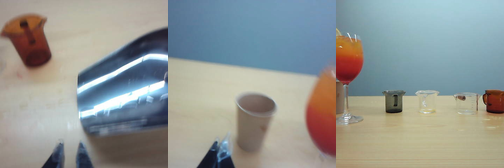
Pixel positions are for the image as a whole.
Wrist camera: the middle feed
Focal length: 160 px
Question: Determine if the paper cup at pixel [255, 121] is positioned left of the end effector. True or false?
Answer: False.

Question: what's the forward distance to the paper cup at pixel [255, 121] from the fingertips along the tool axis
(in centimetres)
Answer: About 13.5 centimetres.

